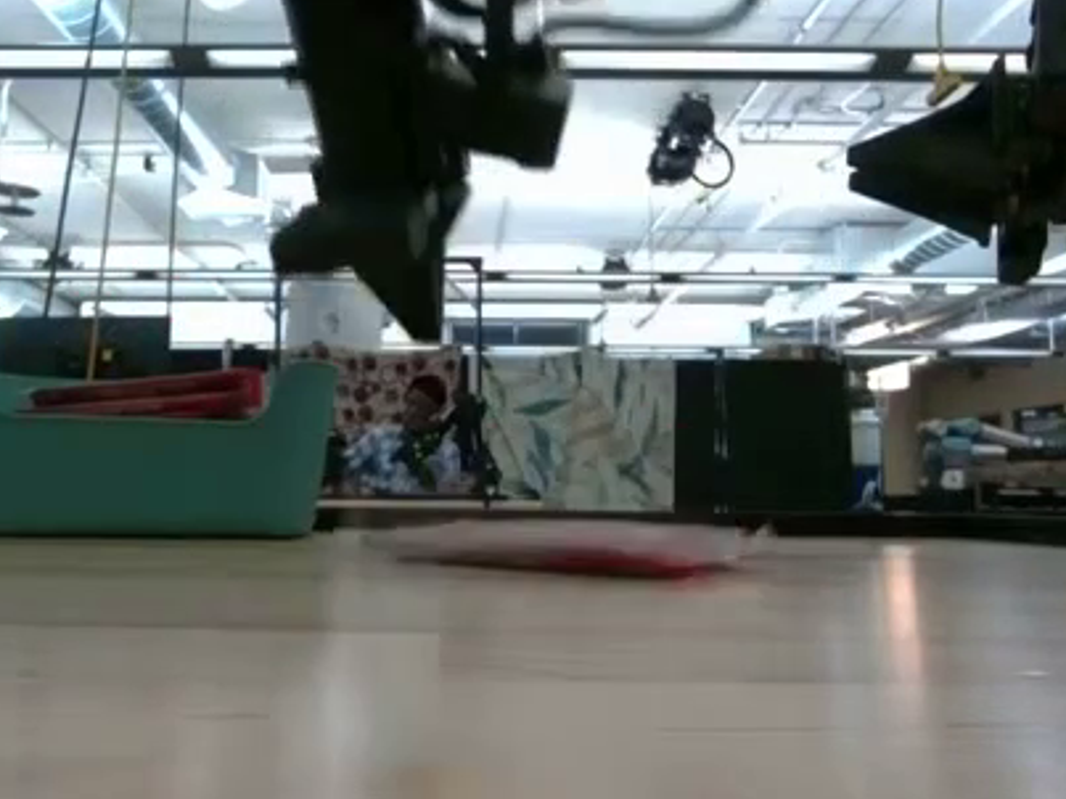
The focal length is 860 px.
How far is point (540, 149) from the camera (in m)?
0.353
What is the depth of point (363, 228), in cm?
30.9
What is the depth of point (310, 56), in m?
0.351
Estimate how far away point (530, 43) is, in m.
0.390
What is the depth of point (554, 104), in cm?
34.3
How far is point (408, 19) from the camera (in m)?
0.345
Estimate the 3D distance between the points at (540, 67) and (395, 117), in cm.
7.5
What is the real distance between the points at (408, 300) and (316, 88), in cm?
10.4
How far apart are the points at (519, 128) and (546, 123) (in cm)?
1.1
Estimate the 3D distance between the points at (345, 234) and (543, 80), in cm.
12.2
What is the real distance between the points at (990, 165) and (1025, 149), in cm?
1.6
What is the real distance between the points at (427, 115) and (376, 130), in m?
0.023
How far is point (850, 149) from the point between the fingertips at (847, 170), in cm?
1.6
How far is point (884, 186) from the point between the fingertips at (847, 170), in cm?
2.2
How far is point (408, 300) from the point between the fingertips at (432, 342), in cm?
3.2
